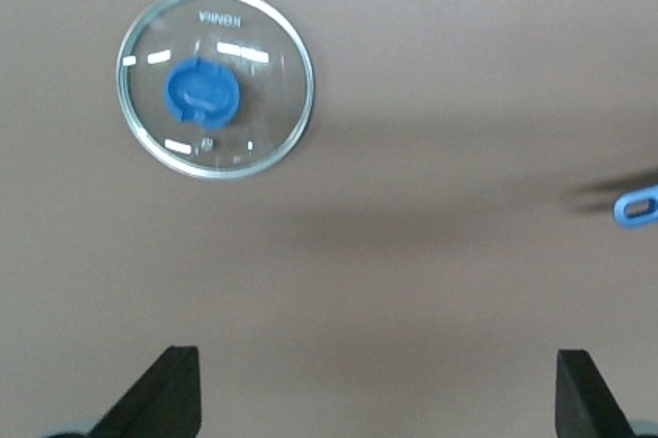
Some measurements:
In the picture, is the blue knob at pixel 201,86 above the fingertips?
yes
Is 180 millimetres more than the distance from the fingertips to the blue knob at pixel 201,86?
no
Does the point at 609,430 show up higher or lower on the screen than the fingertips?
lower
